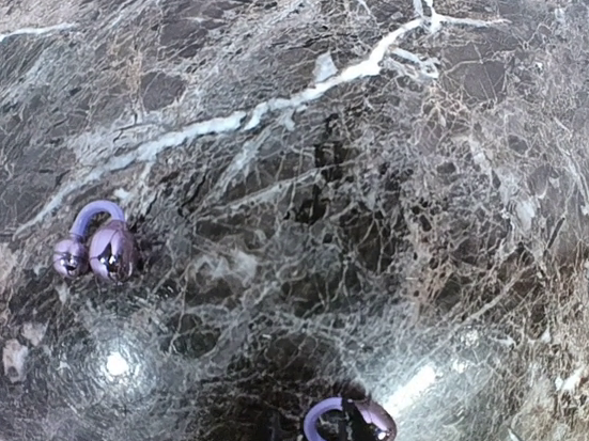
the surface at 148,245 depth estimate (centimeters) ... 11.1
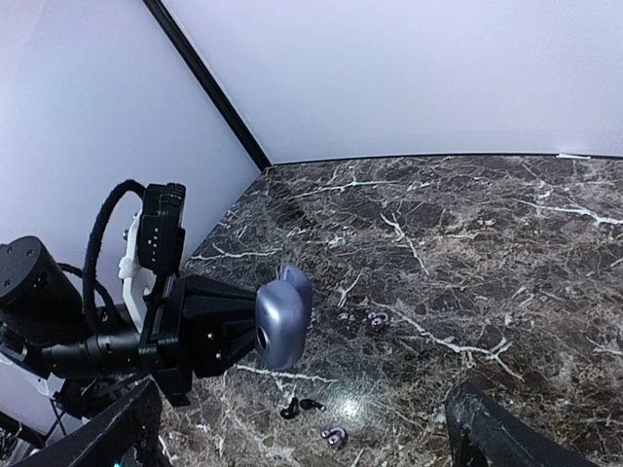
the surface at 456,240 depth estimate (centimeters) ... 45.1
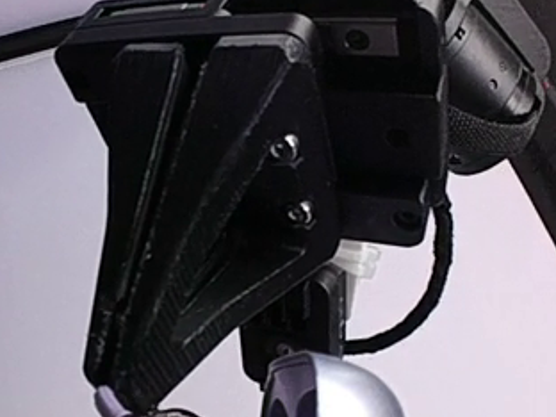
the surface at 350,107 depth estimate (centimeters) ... 14.9
